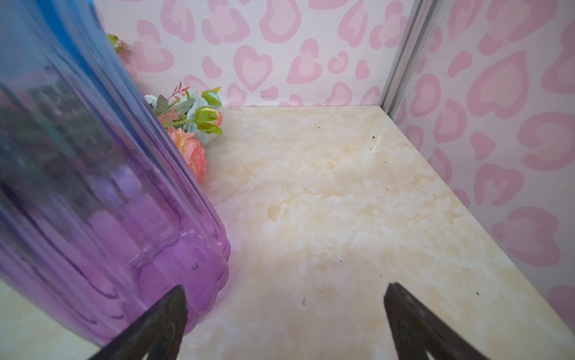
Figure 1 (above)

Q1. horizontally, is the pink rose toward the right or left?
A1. left

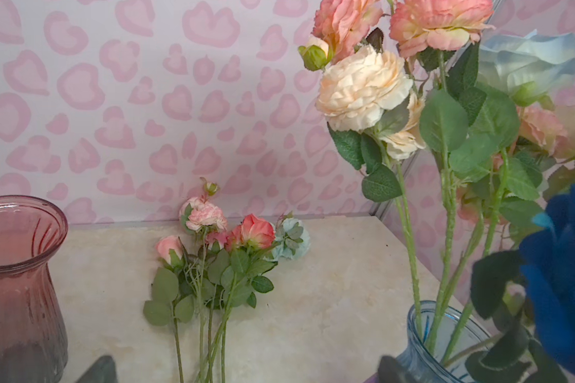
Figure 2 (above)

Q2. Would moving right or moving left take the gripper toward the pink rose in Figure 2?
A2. right

